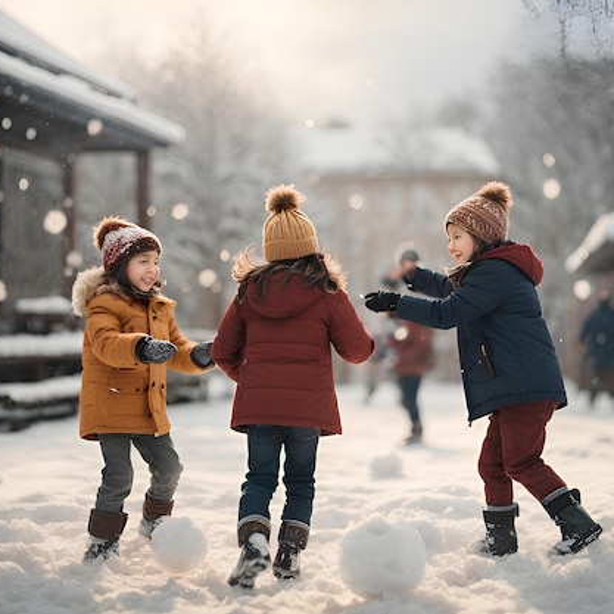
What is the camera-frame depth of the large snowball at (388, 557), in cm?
332.4
